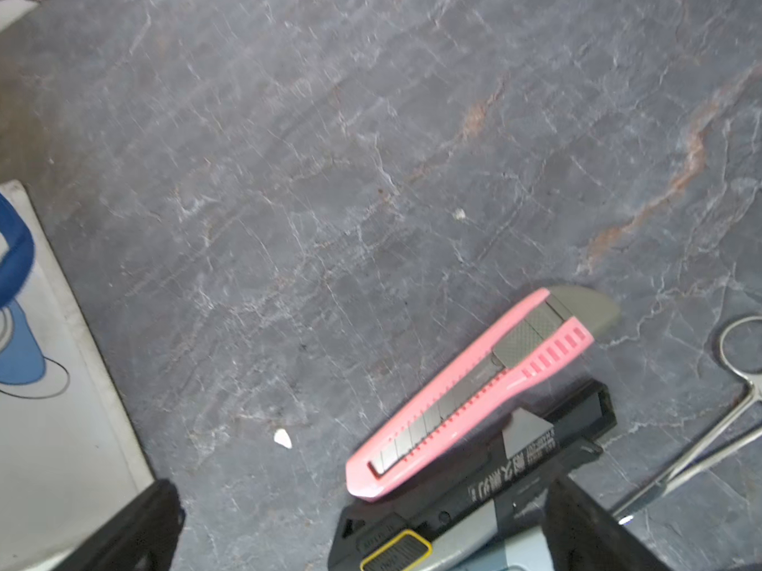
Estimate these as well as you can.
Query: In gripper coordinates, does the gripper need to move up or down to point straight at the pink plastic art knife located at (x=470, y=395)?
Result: down
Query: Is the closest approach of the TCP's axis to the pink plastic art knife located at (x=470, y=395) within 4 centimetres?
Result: no
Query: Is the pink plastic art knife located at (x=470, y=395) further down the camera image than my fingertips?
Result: no
